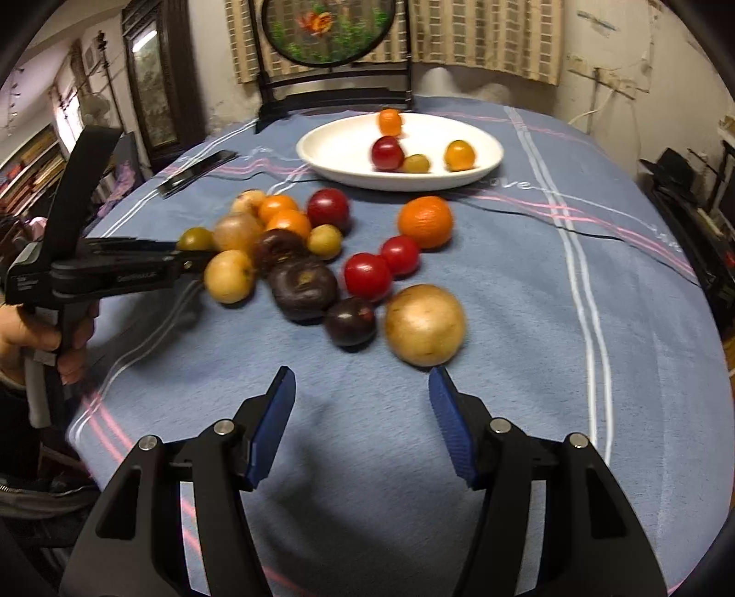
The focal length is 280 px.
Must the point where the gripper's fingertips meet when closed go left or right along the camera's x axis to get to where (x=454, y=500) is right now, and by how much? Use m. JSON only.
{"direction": "right", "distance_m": 0.041}

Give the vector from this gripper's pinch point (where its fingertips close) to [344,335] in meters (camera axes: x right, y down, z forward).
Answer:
(-0.011, -0.017, 0.023)

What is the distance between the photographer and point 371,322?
15.5 centimetres

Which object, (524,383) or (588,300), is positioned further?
(588,300)

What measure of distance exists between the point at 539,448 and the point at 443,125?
1.440 feet

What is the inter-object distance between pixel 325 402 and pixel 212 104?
1.850 metres

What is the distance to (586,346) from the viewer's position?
0.463 ft

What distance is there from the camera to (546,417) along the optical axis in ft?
0.392

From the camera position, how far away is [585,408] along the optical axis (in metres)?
0.116

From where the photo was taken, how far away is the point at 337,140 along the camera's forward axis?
36.9 cm

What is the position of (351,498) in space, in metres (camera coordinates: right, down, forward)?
(-0.006, 0.093, 0.108)

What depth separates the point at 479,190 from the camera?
26.4 cm

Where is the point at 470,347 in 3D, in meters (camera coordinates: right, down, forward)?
(0.062, 0.028, 0.156)

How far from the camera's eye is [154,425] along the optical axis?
0.430 feet

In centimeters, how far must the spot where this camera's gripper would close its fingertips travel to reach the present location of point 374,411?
2.3

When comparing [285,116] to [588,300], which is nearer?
[588,300]

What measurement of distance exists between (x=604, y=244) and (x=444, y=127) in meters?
0.290

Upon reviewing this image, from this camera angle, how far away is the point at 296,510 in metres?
0.104

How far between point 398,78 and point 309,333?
122.1 cm

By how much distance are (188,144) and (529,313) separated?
1792 millimetres

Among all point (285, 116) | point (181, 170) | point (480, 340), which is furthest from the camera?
point (285, 116)

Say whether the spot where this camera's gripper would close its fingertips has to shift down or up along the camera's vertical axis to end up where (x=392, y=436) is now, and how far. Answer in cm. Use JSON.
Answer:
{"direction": "down", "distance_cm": 3.2}

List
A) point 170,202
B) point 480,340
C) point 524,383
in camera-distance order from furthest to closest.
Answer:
point 170,202, point 480,340, point 524,383

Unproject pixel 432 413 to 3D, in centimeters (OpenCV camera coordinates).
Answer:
(3.5, 5.9, 13.4)

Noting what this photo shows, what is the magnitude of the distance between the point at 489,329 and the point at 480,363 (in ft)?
0.082

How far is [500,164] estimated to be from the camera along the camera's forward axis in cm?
30.3
